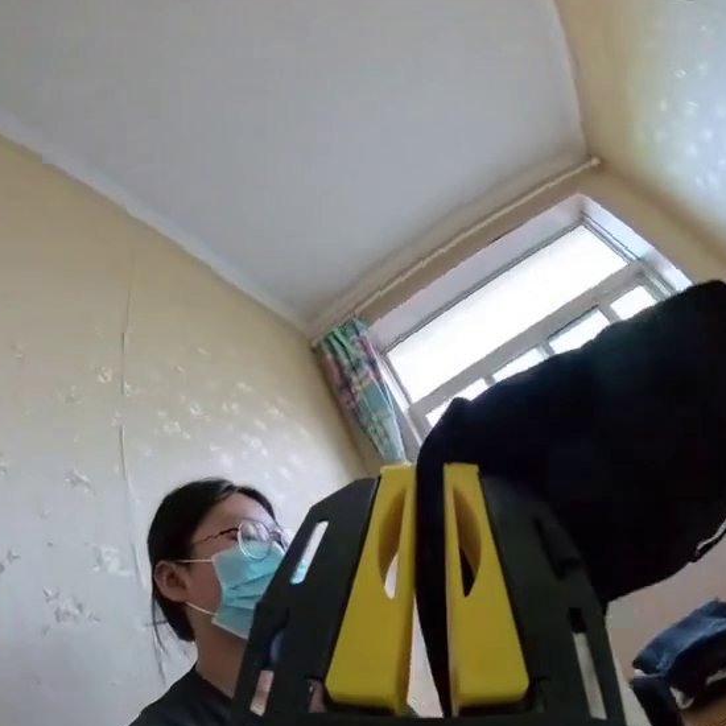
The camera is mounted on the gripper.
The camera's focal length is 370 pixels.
Is the separation between pixel 512,308 and the camera under 0.9 metres? Return JSON.
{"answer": false}
More than 1 metre between the camera and pixel 388,300? Return JSON.
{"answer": true}
What distance separates pixel 388,300 from pixel 415,260 in m? A rough figure will do. Return JSON.
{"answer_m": 0.3}
Quick sanity check: pixel 415,260 more than 1 metre out from the camera? Return JSON.
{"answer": true}
